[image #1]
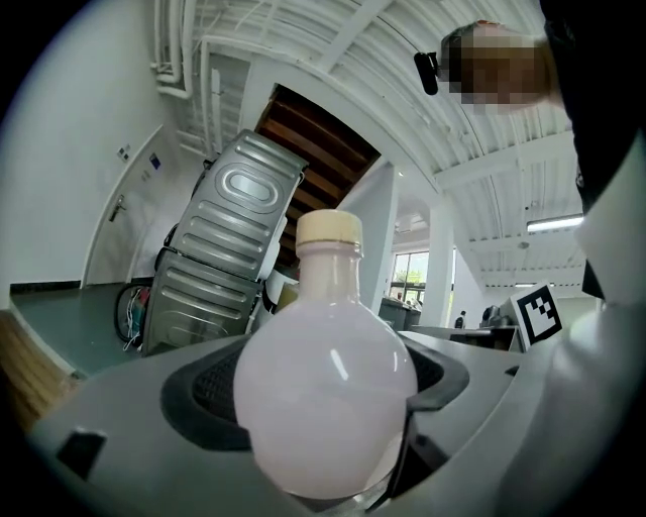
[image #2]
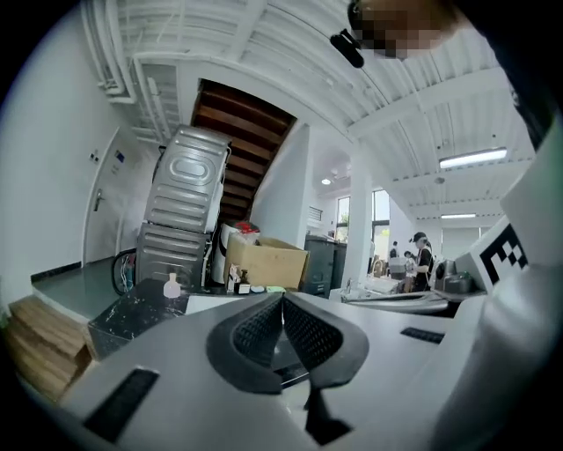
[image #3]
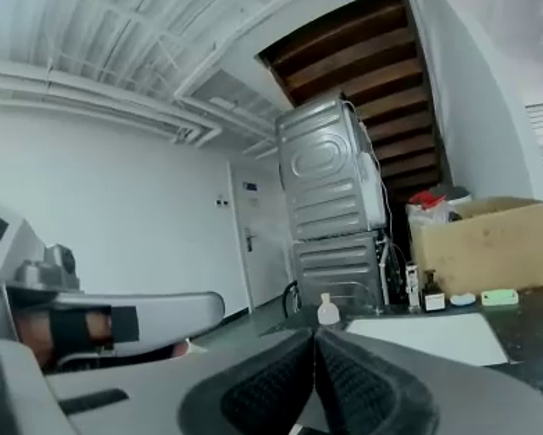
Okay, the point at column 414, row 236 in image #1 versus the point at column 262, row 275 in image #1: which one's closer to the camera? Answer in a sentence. Between the point at column 414, row 236 in image #1 and the point at column 262, row 275 in image #1, the one more in the foreground is the point at column 262, row 275 in image #1.
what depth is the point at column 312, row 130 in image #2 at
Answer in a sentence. From where the picture was taken, the point at column 312, row 130 in image #2 is about 1.42 m away.
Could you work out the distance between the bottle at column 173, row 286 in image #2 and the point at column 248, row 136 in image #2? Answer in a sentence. The bottle at column 173, row 286 in image #2 and the point at column 248, row 136 in image #2 sit about 1.88 m from each other.
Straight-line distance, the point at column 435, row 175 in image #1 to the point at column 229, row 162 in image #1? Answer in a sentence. The 3D distance between the point at column 435, row 175 in image #1 and the point at column 229, row 162 in image #1 comes to 2.06 m.
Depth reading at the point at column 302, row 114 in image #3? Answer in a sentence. The range from the camera to the point at column 302, row 114 in image #3 is 1.22 m.
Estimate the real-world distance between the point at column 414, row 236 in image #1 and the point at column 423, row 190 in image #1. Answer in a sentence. The segment joining the point at column 414, row 236 in image #1 and the point at column 423, row 190 in image #1 has a length of 3.20 m.
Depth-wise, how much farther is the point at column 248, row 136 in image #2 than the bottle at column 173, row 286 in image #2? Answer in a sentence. The point at column 248, row 136 in image #2 is more remote from the camera than the bottle at column 173, row 286 in image #2 by 1.12 m.
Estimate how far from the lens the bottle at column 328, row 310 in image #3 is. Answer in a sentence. From the lens, the bottle at column 328, row 310 in image #3 is about 0.68 m away.
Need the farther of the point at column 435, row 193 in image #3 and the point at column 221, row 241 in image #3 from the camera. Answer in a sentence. Depth comparison of the point at column 435, row 193 in image #3 and the point at column 221, row 241 in image #3: the farther is the point at column 221, row 241 in image #3.
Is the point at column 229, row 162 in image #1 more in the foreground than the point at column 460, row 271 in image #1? yes
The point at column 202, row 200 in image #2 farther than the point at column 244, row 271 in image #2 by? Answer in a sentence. The front-to-back separation from the point at column 244, row 271 in image #2 back to the point at column 202, row 200 in image #2 is 0.16 m.
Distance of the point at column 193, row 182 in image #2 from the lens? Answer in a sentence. Looking through the camera, the point at column 193, row 182 in image #2 is about 0.86 m away.
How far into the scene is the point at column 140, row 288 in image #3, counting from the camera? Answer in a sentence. The camera is separated from the point at column 140, row 288 in image #3 by 1.86 m.
